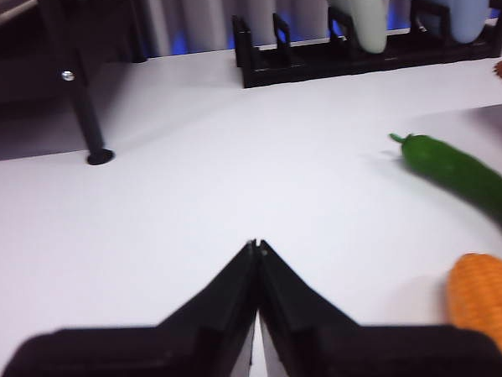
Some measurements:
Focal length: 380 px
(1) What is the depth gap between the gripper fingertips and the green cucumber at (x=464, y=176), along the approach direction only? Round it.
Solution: 7 inches
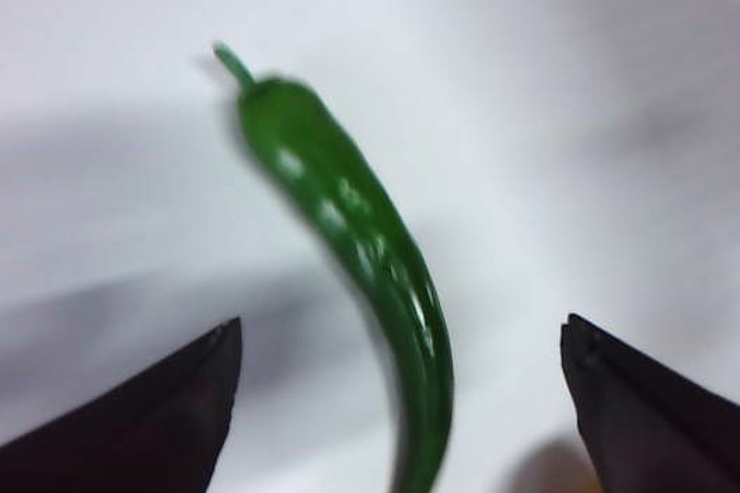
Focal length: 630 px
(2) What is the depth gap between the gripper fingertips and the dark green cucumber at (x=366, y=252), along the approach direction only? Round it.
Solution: 3 inches
